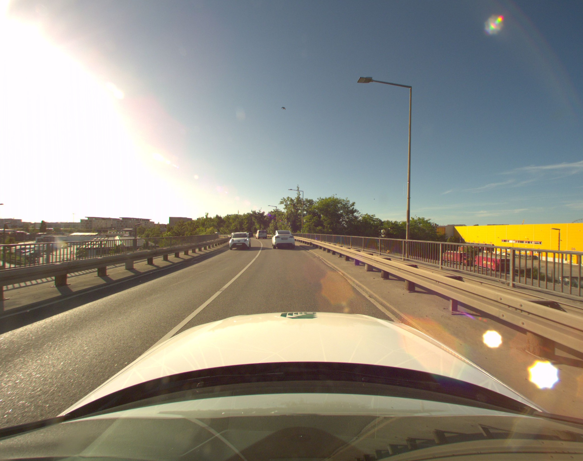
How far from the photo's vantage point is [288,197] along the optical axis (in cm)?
5118

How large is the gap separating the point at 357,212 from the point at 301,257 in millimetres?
29936

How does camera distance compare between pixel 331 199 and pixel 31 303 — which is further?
pixel 331 199

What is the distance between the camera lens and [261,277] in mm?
7170

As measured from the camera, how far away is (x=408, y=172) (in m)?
10.6

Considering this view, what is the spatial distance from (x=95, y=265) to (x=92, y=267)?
0.14m

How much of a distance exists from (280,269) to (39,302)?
633cm

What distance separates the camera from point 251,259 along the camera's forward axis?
1205 centimetres

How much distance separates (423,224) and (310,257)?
41.9 m

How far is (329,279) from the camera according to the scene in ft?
22.3

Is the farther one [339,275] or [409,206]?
[409,206]

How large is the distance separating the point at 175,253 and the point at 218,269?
510cm

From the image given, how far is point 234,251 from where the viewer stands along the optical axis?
17.0 meters

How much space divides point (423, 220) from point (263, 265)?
44.9m

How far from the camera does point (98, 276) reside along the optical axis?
7.24 m

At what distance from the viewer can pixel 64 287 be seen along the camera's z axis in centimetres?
594

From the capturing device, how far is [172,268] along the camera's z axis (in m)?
9.78

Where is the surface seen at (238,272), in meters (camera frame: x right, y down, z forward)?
(-2.19, 1.62, 8.36)

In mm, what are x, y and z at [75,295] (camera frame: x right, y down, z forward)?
(-5492, 1637, 5450)

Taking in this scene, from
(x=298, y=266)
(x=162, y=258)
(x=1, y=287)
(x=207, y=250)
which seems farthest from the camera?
(x=207, y=250)

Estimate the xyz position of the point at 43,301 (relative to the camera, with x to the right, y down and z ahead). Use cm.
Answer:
(-569, 160, 493)

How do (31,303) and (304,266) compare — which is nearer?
(31,303)

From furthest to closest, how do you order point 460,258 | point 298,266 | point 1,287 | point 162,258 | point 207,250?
1. point 207,250
2. point 162,258
3. point 298,266
4. point 460,258
5. point 1,287
